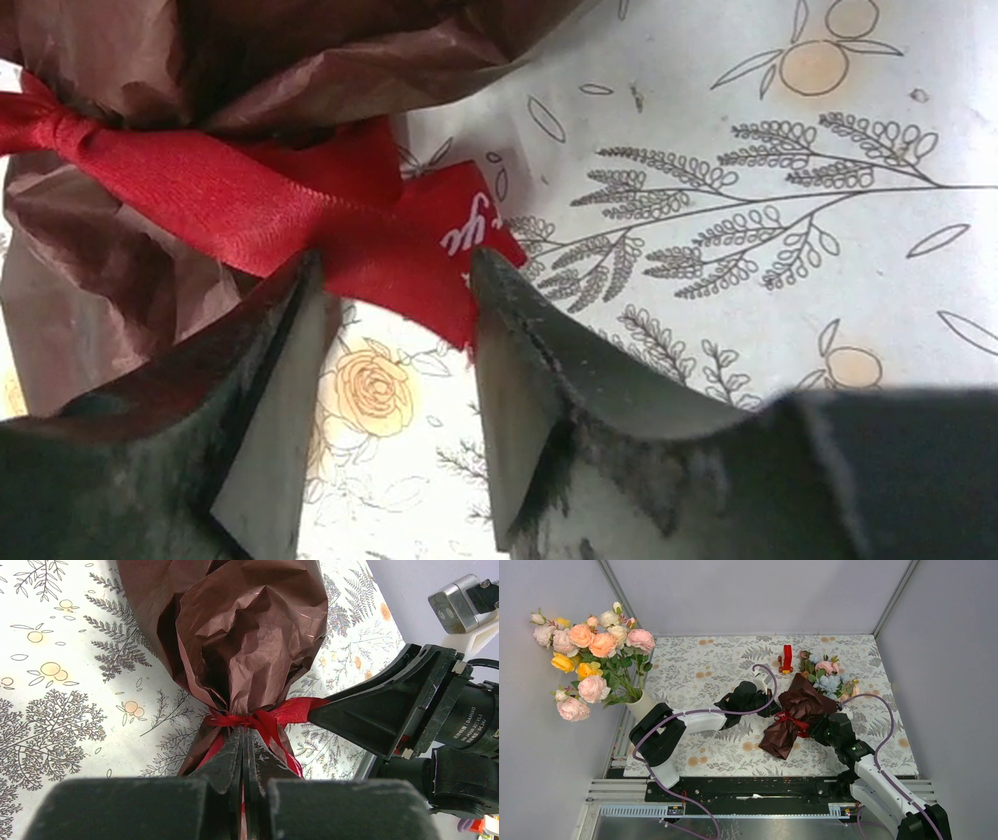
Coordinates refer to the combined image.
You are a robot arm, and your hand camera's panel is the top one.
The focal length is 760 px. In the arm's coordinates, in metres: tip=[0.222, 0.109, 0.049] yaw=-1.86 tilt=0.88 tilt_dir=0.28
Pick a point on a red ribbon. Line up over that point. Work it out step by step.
Red ribbon: pixel (176, 171)
Where the gripper would land: (395, 265)
Offset right in the picture ≈ -0.035 m
Offset up in the picture ≈ 0.019 m
Picture right, in the arm's axes = (cos(yaw), sin(yaw)) = (cos(-1.86), sin(-1.86)) = (-0.285, -0.958)
Picture up, in the arm's axes = (-sin(yaw), cos(yaw)) = (0.958, -0.285)
Move = offset right × picture right + offset up × picture up = -0.035 × (-0.285, -0.958) + 0.019 × (0.958, -0.285) = (0.028, 0.028) m
New position = tip + move = (0.222, 0.109) + (0.028, 0.028) = (0.250, 0.137) m
Length of the move = √(0.028² + 0.028²) = 0.040 m
Lined up to begin with (within 0.02 m)? 0.040 ≥ 0.02, so no
